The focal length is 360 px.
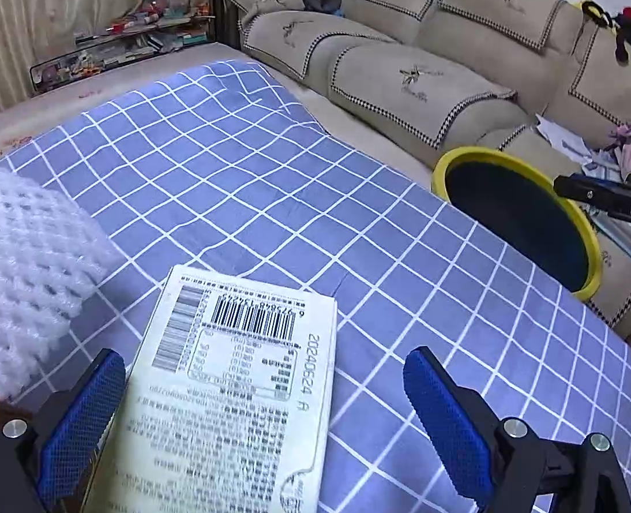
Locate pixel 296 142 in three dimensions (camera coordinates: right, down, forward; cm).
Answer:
(-1.3, -8.8, 26.5)

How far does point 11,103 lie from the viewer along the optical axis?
1.555 meters

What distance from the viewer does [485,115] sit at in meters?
0.991

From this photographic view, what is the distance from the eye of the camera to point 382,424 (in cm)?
14.3

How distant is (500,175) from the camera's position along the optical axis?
421 mm

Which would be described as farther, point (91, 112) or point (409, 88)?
point (409, 88)

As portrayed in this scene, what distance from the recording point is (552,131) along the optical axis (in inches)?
37.04

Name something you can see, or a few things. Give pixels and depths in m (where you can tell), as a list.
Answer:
- flat carton (226, 416)
- checked worktop (240, 165): 0.239 m

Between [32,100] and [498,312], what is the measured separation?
2389mm

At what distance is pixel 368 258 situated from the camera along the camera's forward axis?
20.1cm

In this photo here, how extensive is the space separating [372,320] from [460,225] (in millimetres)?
106

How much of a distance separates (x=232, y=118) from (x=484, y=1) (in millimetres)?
1630

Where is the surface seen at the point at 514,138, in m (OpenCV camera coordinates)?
(0.609, -0.345, 0.906)

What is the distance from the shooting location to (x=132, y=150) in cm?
22.8

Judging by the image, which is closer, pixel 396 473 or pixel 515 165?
pixel 396 473

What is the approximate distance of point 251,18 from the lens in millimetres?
1621

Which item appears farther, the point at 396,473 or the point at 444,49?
the point at 444,49

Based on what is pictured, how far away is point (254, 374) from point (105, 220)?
145mm
